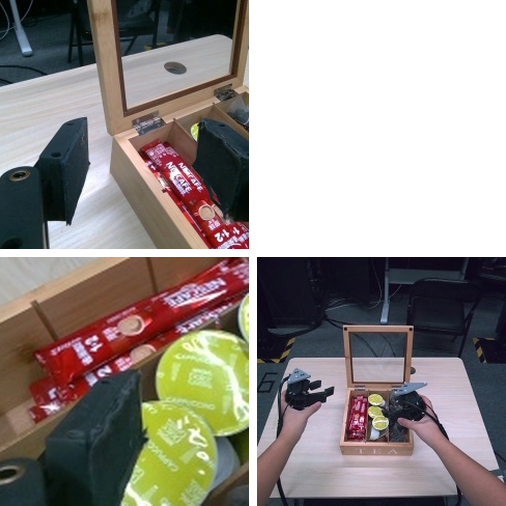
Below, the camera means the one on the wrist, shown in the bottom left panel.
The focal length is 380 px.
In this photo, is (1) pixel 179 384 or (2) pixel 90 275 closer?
(1) pixel 179 384

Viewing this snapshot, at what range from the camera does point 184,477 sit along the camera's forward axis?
142 millimetres

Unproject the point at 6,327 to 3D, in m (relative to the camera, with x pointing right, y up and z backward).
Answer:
(-0.060, 0.028, -0.221)

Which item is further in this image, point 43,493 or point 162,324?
point 162,324

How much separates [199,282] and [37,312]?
0.308 feet

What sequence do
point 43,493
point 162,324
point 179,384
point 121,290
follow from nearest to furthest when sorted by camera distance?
point 43,493 → point 179,384 → point 162,324 → point 121,290

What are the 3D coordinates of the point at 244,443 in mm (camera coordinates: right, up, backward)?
(61, -32, -187)

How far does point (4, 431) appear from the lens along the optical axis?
10.27 inches

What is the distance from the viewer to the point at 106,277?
226mm

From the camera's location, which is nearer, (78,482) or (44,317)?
(78,482)

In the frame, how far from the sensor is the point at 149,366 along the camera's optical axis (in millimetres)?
185

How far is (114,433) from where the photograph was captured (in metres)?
0.08

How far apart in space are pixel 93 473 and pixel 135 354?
0.15 m

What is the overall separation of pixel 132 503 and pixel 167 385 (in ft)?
0.18

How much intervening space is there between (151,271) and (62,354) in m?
0.07

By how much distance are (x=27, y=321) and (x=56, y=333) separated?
0.065 ft

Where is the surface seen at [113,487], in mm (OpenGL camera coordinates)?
(-2, -22, -81)

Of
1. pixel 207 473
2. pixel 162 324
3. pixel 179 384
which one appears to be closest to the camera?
pixel 207 473

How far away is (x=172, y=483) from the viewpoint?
5.59 inches

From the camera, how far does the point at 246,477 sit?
0.15m

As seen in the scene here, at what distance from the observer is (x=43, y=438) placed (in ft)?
0.59

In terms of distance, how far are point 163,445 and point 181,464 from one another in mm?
11

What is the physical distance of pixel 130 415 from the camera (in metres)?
0.09
